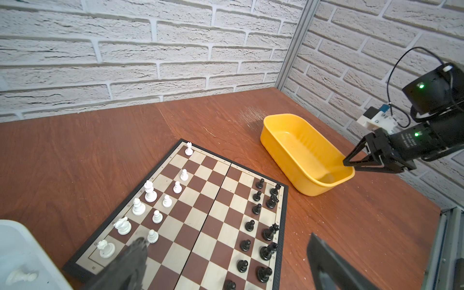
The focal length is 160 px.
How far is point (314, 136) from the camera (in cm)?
50.1
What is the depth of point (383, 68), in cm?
54.1
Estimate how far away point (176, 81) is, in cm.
54.4
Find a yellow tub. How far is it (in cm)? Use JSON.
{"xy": [305, 155], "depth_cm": 50.7}
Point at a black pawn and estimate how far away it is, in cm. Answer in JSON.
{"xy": [242, 265], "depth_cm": 25.0}
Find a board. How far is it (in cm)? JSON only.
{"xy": [195, 254], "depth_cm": 25.9}
